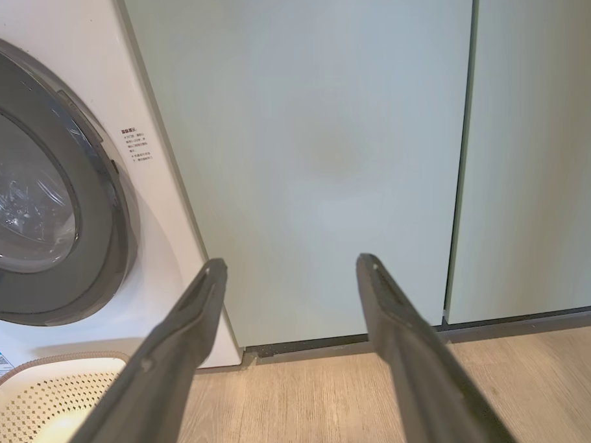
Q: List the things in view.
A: Washer or dryer, pale green panels, basket, wood-look floor, gripper fingers.
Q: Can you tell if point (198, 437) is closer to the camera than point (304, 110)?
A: no
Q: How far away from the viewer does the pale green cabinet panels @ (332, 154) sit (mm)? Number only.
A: 451
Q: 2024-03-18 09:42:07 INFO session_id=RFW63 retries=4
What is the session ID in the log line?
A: The session ID is RFW63.
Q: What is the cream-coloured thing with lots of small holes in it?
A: It is a basket.
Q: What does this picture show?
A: Two dark gripper fingers reach toward pale green panels above a wood-look floor, with a white front-loading washer or dryer and a cream basket on the left.
